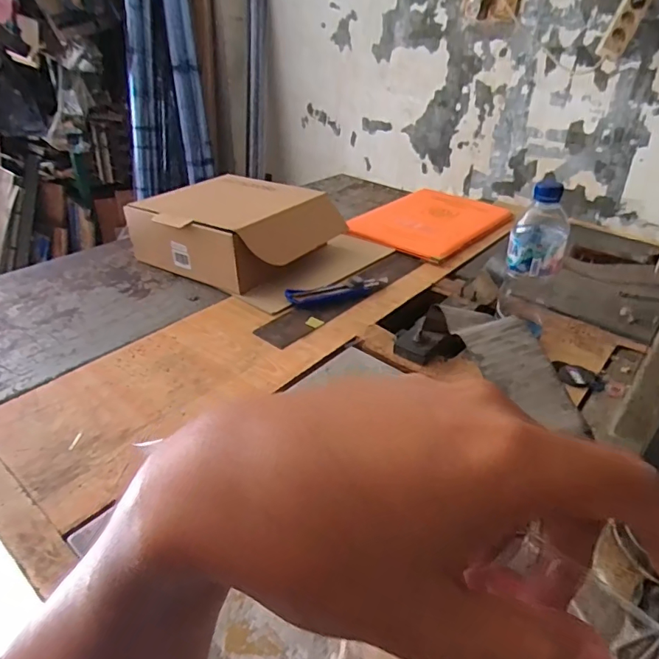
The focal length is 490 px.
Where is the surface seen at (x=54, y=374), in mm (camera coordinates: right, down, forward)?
(-347, 56, 621)

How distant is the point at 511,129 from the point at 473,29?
33.6 cm

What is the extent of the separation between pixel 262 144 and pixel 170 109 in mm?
426

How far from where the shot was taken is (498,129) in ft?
5.401

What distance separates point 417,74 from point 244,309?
142.6cm

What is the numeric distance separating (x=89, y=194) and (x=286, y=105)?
1074 millimetres

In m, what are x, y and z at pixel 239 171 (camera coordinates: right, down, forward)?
(-0.421, -0.743, 2.311)

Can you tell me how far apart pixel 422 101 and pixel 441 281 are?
1208 millimetres

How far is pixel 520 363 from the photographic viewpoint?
43.5 centimetres

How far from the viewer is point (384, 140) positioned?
77.71 inches

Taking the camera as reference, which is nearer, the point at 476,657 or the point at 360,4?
the point at 476,657

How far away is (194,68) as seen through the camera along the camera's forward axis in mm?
2120

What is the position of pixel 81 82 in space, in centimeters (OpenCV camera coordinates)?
(-108.0, -107.3, 214.2)

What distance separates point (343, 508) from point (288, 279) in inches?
27.69

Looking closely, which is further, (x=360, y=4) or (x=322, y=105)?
(x=322, y=105)

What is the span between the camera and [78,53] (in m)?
2.066

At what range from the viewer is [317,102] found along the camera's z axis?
2150mm

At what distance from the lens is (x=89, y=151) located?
2276mm

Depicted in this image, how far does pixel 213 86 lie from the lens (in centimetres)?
217.3

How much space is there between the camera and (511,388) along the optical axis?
415 mm

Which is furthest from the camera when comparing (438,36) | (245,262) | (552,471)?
(438,36)

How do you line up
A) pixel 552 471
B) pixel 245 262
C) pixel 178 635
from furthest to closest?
pixel 245 262
pixel 178 635
pixel 552 471

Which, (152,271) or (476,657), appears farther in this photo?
(152,271)
